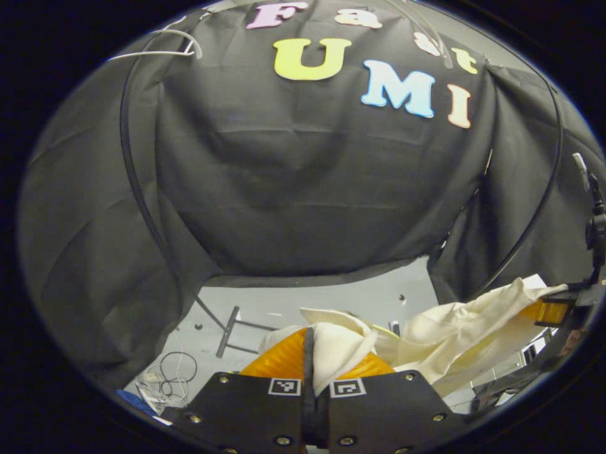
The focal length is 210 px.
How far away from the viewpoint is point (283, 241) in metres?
1.02

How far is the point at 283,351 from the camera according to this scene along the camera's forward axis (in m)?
0.11

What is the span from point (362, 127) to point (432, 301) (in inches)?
51.96

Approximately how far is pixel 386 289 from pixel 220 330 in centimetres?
106.1

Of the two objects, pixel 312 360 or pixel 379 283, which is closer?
pixel 312 360

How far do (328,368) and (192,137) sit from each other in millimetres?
947

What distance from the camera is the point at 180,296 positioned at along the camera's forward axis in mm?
955

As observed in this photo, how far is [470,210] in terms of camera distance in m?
1.05

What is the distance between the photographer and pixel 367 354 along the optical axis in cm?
9.7

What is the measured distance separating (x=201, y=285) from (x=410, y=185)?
1331mm

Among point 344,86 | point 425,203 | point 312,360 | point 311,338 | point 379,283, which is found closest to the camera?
point 312,360

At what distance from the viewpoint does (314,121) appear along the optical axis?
721 mm

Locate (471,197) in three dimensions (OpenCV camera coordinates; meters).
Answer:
(1.145, -0.243, 1.013)

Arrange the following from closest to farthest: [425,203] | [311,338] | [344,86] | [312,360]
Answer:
[312,360], [311,338], [344,86], [425,203]

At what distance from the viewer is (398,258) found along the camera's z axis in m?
1.25

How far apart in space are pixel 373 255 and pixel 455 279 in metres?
0.69

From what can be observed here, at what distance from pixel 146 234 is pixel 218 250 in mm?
422

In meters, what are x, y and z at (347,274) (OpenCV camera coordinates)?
(0.283, 0.348, 1.238)

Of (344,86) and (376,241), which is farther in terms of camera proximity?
(376,241)

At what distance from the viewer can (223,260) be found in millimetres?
1080

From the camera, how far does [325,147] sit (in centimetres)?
78.4

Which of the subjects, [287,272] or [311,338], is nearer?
[311,338]

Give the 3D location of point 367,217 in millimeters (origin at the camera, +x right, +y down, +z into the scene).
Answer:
(332, -54, 998)
